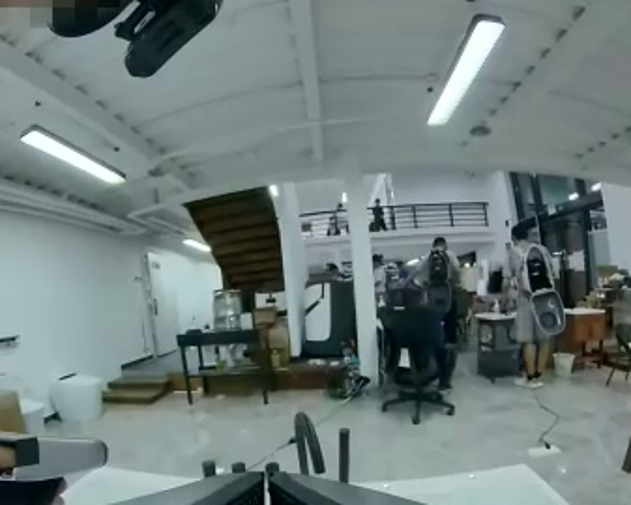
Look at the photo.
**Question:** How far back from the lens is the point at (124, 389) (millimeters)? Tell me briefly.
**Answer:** From the viewpoint of this photo, the point at (124, 389) is 2865mm away.

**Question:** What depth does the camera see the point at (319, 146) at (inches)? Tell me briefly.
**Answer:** Measured from the camera, the point at (319, 146) is 121.0in away.

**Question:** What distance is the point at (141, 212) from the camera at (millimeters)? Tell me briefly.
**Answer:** The point at (141, 212) has a depth from the camera of 3448mm.

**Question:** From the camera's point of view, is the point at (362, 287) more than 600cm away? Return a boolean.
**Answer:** false

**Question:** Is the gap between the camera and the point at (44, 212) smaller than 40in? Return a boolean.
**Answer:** false

